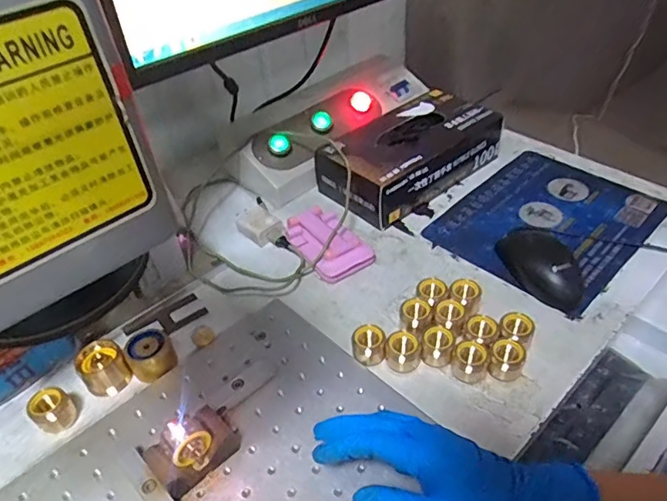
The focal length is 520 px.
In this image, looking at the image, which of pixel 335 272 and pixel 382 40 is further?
pixel 382 40

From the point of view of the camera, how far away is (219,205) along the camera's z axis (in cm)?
67.3

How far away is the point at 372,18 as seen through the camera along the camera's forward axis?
0.952 meters

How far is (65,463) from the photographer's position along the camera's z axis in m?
0.414

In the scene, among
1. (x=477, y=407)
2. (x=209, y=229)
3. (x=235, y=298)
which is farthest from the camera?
(x=209, y=229)

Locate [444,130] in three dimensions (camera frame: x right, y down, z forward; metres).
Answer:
(0.139, -0.149, 0.649)

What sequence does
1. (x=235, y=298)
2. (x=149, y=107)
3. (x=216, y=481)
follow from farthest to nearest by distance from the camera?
(x=149, y=107)
(x=235, y=298)
(x=216, y=481)

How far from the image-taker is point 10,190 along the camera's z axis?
5.96 inches

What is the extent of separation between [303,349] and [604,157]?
79.8 cm

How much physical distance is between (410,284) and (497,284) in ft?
0.297

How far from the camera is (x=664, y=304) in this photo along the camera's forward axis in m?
0.567

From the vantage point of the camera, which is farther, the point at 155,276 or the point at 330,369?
the point at 155,276

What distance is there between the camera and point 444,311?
0.490 metres

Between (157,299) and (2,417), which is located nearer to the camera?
(2,417)

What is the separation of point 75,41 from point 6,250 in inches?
2.57

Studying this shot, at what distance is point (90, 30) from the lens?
147 millimetres

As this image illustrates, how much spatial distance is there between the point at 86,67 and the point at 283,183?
0.507 metres

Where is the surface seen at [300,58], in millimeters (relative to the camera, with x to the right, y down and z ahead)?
(-58, -342, 939)

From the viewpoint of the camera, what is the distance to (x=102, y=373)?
0.466m

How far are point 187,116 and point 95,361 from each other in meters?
0.515

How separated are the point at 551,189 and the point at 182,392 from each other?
0.492 m

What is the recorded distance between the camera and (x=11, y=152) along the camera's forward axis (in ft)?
0.482

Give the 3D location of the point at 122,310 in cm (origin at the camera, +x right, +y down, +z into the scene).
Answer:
(-21.6, 6.2, 53.1)
